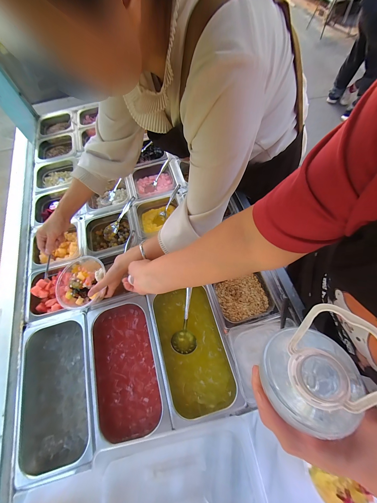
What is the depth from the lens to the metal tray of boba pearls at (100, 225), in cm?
69.6
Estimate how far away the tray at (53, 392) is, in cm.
51.9
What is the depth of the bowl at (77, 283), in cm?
56.1
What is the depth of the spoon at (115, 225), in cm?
70.9
